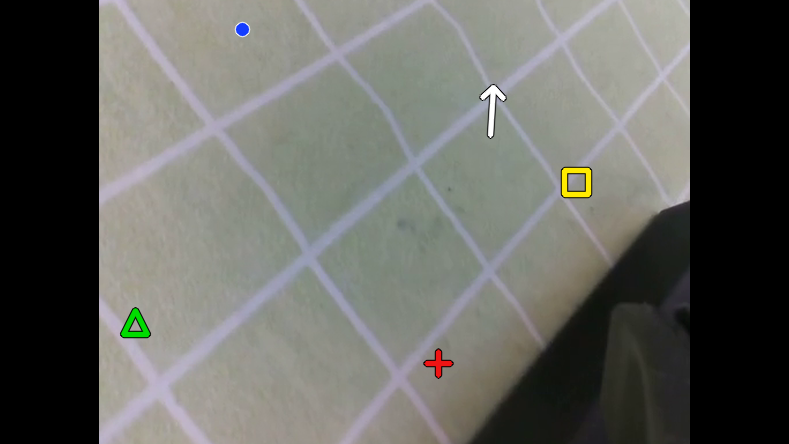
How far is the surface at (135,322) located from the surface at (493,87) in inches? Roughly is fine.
5 inches
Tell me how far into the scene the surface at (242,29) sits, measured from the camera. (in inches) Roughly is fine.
7 inches
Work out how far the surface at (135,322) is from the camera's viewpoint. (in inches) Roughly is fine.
6 inches
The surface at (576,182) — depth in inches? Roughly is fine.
10 inches
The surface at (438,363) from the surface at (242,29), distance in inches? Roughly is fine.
4 inches
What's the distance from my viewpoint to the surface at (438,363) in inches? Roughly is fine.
7 inches
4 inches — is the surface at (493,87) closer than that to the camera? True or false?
false
